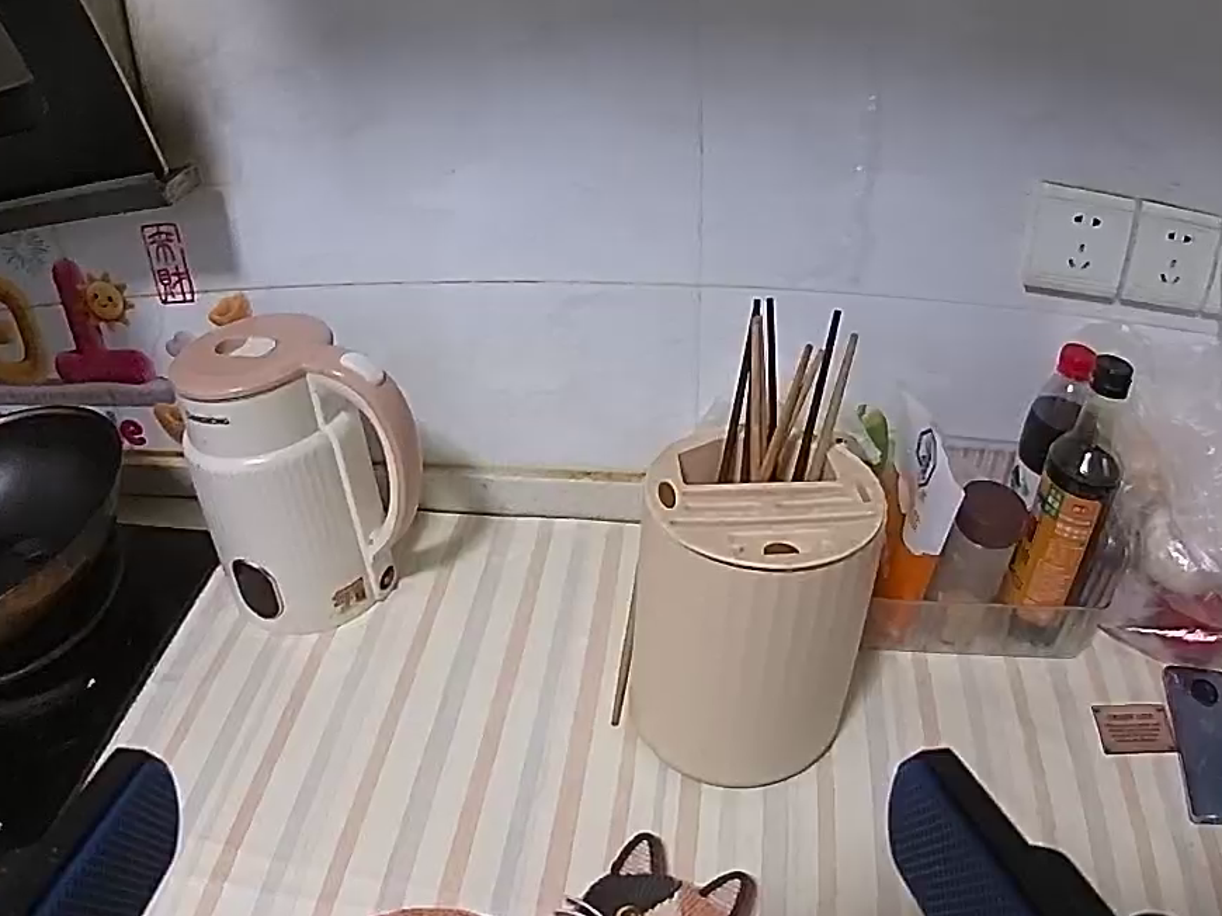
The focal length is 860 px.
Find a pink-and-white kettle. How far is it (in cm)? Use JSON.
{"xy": [299, 492], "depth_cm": 62.2}
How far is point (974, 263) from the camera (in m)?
0.58
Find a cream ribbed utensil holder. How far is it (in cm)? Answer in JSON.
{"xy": [756, 632], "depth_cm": 45.7}
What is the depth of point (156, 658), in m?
0.67
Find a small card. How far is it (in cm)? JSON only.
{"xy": [1138, 727], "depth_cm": 53.3}
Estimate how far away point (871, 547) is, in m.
0.44
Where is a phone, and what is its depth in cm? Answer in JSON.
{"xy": [1212, 766], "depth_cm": 48.5}
